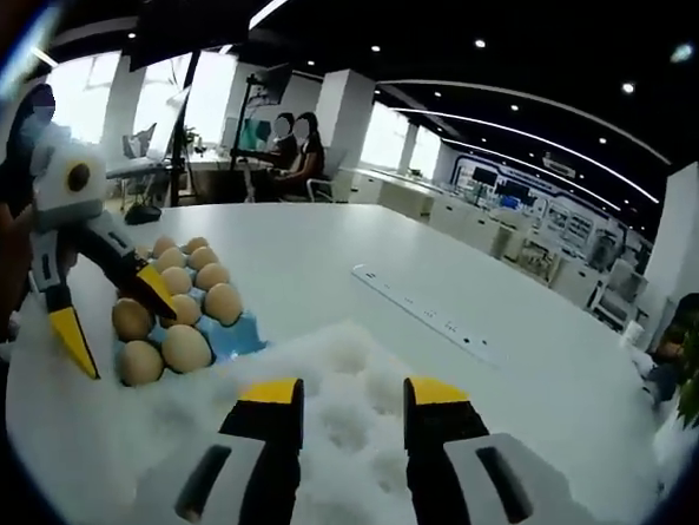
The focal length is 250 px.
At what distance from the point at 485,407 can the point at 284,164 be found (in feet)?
8.09

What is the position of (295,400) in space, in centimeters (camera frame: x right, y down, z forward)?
(-2.2, 5.5, 8.7)

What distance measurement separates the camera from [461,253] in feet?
2.35

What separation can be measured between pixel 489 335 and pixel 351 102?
4378mm

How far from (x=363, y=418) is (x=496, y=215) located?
8.536ft

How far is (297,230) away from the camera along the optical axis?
0.56 meters

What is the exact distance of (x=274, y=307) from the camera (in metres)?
0.29

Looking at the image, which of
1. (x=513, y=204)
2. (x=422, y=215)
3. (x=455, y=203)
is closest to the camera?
(x=455, y=203)

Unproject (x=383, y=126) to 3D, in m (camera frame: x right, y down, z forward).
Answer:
(0.803, -3.218, 5.254)

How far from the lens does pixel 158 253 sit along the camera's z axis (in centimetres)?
25.8

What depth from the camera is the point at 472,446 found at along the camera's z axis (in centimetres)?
4.9

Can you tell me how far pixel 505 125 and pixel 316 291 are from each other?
552.1 centimetres

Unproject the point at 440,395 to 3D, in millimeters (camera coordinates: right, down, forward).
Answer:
(35, 52, 82)

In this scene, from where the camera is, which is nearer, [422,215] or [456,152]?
[422,215]

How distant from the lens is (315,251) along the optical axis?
18.82 inches

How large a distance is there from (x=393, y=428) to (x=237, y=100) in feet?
15.82

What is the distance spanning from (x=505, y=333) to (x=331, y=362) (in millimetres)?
313

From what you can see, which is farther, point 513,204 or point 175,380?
point 513,204

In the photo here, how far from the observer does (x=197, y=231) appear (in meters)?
0.44

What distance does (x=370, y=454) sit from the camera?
0.12 meters

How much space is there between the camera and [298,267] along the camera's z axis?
404mm

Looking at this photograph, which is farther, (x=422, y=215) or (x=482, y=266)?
(x=422, y=215)

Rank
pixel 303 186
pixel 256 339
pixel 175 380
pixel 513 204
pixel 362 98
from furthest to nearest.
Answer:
pixel 362 98 → pixel 513 204 → pixel 303 186 → pixel 256 339 → pixel 175 380
